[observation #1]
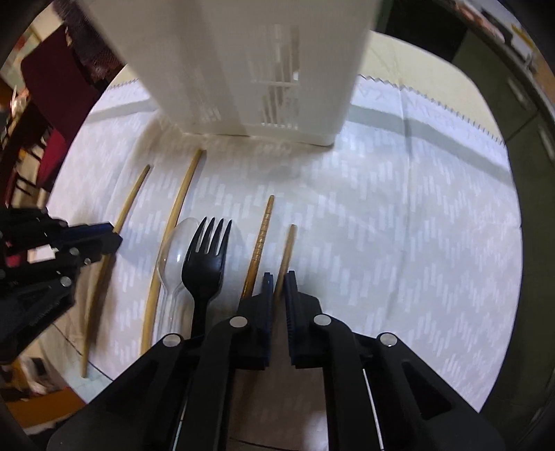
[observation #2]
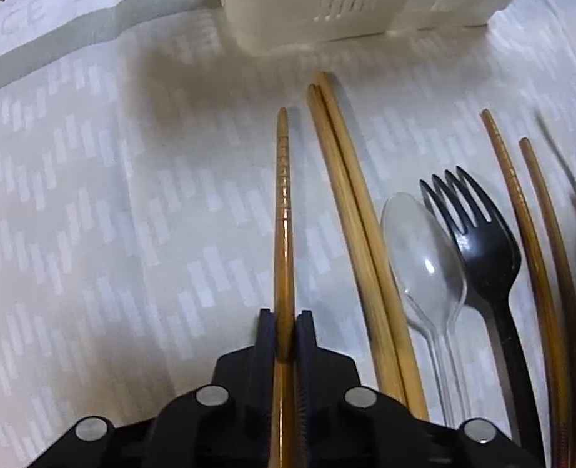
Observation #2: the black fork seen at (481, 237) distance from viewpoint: 0.129 metres
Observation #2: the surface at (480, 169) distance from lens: 0.143 metres
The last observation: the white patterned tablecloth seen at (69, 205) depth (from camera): 0.129 metres
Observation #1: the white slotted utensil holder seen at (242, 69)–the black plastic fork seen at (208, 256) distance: 0.108 metres
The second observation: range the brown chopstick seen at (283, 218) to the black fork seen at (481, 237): 0.073 metres
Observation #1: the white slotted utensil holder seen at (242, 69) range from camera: 0.085 metres
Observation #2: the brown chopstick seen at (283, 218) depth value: 0.133 metres
